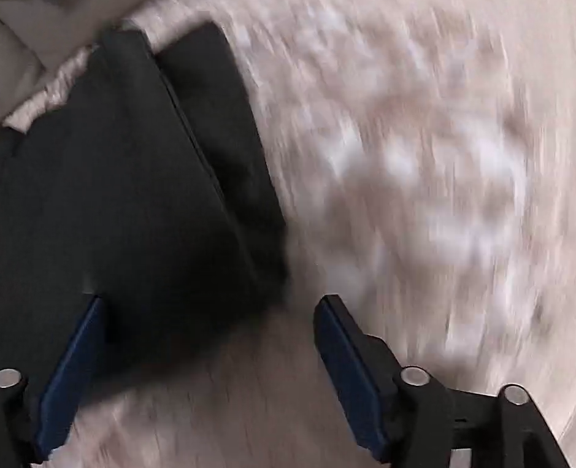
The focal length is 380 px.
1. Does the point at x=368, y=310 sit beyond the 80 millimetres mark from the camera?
Yes.
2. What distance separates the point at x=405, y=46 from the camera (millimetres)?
175 millimetres.
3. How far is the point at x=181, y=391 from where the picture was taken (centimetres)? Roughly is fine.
15 centimetres.
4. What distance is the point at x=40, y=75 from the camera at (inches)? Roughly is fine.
14 inches.
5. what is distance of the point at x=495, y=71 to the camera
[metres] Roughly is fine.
0.15 metres.
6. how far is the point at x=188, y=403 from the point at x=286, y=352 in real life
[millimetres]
50 millimetres.
